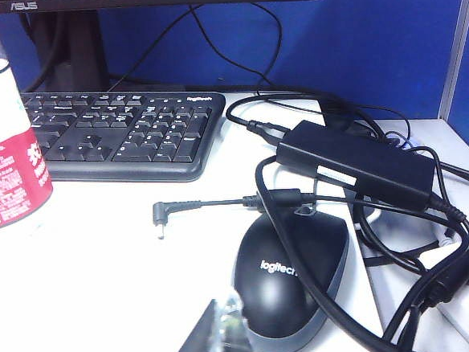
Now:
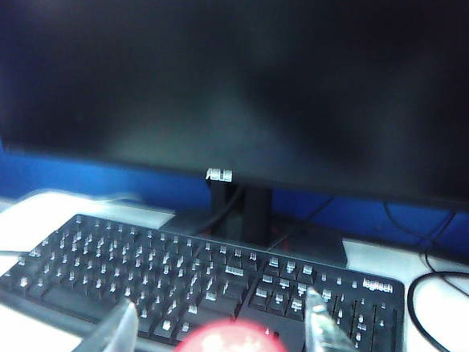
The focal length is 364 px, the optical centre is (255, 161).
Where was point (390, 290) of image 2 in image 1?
[210, 99]
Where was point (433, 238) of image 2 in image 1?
[268, 78]
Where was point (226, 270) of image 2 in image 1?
[55, 107]
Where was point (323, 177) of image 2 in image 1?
out of view
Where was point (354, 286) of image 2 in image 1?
[179, 101]
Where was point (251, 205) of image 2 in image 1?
[77, 49]
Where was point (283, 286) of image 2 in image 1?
[111, 108]
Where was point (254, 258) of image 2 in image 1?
[84, 96]
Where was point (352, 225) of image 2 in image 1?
[196, 77]
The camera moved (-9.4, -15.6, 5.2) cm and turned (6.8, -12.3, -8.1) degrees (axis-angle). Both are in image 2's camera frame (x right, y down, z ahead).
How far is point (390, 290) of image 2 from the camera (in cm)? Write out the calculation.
Match in image 1: (210, 99)
Lens distortion: small
With the camera's turn undone = (210, 99) rotated by (-6.8, 12.3, 8.1) degrees = (294, 143)
Shift in y = 143 − 290 = -147 px
Pixels from centre = 143 − 161 = -18 px
Depth = (focal length × move down − pixels from centre × move ahead) / shift = (364 × (-15.6) − (-18) × 5.2) / (-147) = (-5678.4 − (-93.6)) / (-147) = -5584.8 / (-147) = 38.0 cm
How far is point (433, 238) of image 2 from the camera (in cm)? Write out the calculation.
Match in image 1: (268, 78)
Lens distortion: small
With the camera's turn undone = (268, 78) rotated by (-6.8, 12.3, 8.1) degrees = (356, 129)
Shift in y = 129 − 238 = -109 px
Pixels from centre = 129 − 161 = -32 px
Depth = (focal length × move down − pixels from centre × move ahead) / shift = (364 × (-15.6) − (-32) × 5.2) / (-109) = (-5678.4 − (-166.4)) / (-109) = -5512 / (-109) = 50.6 cm
